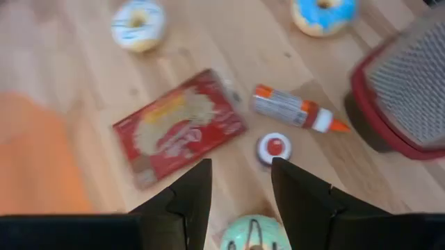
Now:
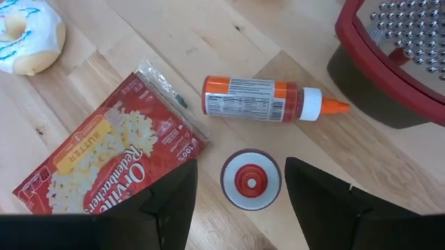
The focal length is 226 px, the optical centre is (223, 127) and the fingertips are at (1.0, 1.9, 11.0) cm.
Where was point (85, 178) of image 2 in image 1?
[160, 129]
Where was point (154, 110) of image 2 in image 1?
[215, 97]
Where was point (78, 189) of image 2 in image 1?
[155, 135]
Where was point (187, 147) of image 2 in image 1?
[232, 127]
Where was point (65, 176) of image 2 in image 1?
[147, 124]
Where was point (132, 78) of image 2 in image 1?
[205, 71]
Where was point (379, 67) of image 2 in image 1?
[370, 110]
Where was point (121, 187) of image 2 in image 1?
[183, 142]
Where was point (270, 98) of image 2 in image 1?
[297, 110]
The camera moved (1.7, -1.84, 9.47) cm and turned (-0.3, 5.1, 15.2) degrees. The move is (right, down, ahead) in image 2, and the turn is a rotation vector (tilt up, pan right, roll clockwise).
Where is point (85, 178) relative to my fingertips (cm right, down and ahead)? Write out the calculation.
Match in image 1: (160, 129)
Lens distortion: small
With the camera's turn undone = (160, 129) rotated by (0.3, -5.1, -15.2) degrees = (141, 147)
Disparity in x = 141 − 85 = 56 px
Pixels from centre = 141 − 223 = -82 px
Depth = (focal length × move right − pixels from centre × move ahead) ÷ disparity = (226 × 1.7 − (-82) × 9.47) ÷ 56 = (384.2 − (-776.54)) ÷ 56 = 1160.74 ÷ 56 = 20.7 cm
Right of the camera ≈ -12.9 cm
Down from the camera ≈ 4.7 cm
Offset = (right, down, depth) − fingertips = (-12.9, 4.7, 20.7) − (1.0, 1.9, 11.0) = (-13.9, 2.8, 9.7) cm
Is that point where the fingertips would close? no
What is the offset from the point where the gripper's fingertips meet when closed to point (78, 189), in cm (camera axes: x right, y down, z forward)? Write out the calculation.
Match in image 1: (155, 135)
Lens distortion: small
With the camera's turn undone = (155, 135) rotated by (0.3, -5.1, -15.2) degrees = (137, 155)
Disparity in x = 137 − 78 = 59 px
Pixels from centre = 137 − 223 = -86 px
Depth = (focal length × move right − pixels from centre × move ahead) ÷ disparity = (226 × 1.7 − (-86) × 9.47) ÷ 59 = (384.2 − (-814.42)) ÷ 59 = 1198.62 ÷ 59 = 20.3 cm
Right of the camera ≈ -13.2 cm
Down from the camera ≈ 5.6 cm
Offset = (right, down, depth) − fingertips = (-13.2, 5.6, 20.3) − (1.0, 1.9, 11.0) = (-14.2, 3.7, 9.3) cm
Is that point where the fingertips would close? no
